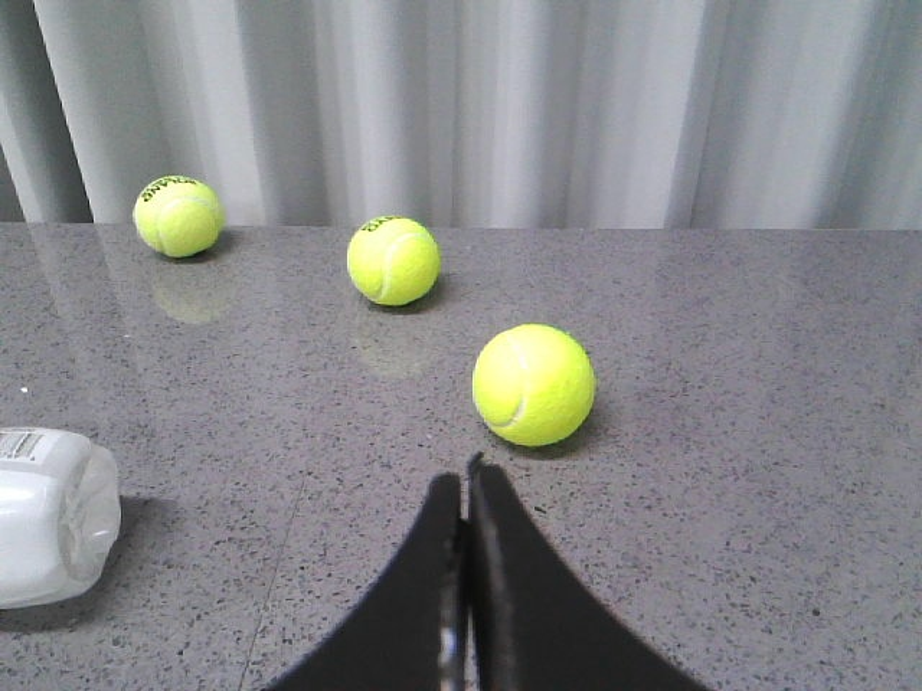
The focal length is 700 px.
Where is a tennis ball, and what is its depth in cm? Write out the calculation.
Position in the image: (533, 373)
Edges: (473, 385), (594, 385)
Size in the image = 594 - 473 = 121 px
Physical size ≈ 6.5 cm
Distance = focal length × physical size / size in the image = 700 × 6.5 / 121 = 37.6 cm
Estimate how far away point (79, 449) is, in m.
0.307
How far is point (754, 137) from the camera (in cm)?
66.2
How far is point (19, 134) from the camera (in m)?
0.633
